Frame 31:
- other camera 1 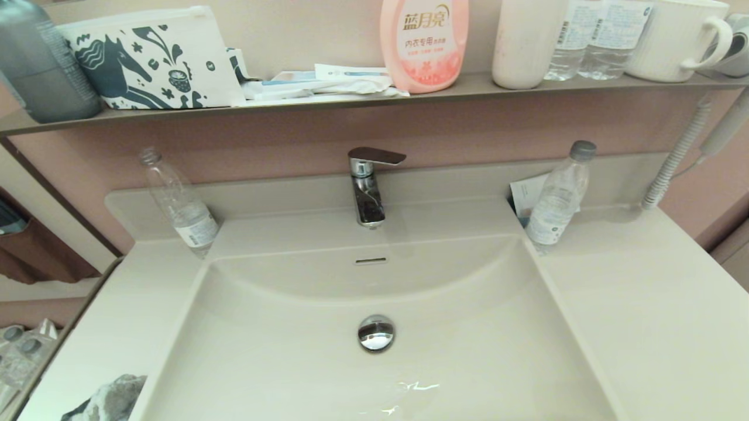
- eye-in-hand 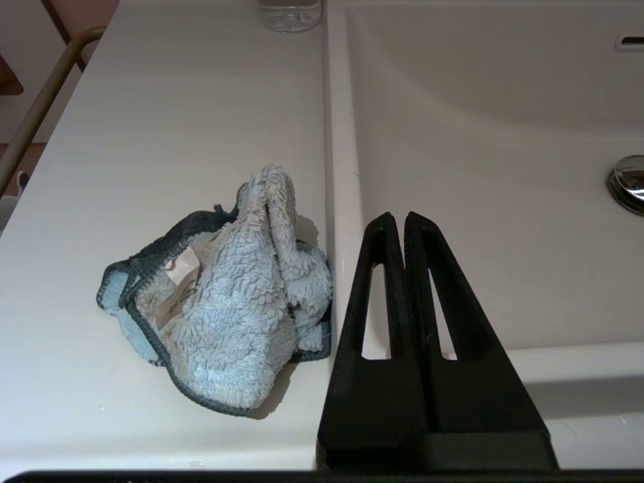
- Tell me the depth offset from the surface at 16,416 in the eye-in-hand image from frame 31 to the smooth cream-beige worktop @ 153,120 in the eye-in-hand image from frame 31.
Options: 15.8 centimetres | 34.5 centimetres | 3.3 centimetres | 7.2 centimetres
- 15.8 centimetres
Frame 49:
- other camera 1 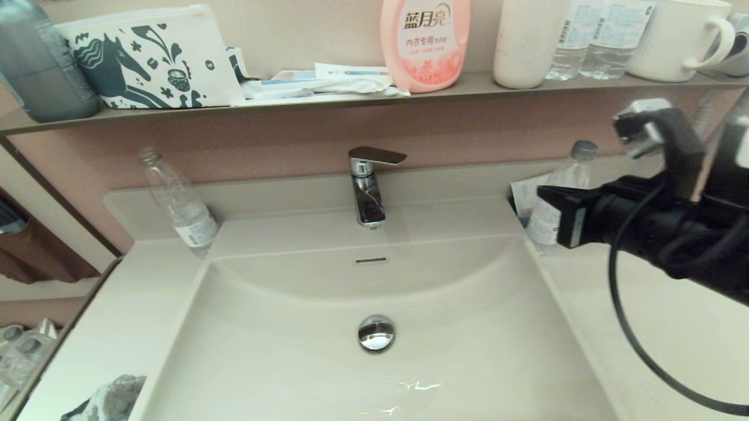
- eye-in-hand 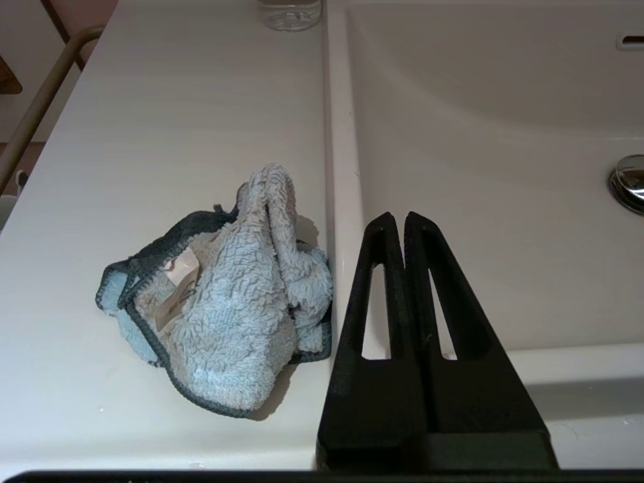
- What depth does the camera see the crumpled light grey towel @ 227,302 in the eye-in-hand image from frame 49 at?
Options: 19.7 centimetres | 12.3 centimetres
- 19.7 centimetres
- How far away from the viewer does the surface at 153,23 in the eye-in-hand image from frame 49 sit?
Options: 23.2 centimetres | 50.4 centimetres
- 50.4 centimetres
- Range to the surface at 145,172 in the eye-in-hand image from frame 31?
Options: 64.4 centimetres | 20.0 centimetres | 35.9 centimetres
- 35.9 centimetres
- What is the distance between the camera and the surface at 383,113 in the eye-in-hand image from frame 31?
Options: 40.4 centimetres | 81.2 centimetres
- 40.4 centimetres
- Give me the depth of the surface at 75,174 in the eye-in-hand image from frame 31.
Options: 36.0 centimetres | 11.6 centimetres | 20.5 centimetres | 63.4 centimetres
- 36.0 centimetres
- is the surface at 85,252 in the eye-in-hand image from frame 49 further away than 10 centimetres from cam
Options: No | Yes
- Yes
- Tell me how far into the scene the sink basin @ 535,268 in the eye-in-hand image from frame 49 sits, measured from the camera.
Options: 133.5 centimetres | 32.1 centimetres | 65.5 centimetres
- 32.1 centimetres
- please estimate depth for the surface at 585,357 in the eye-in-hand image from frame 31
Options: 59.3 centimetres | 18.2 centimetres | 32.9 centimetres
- 18.2 centimetres
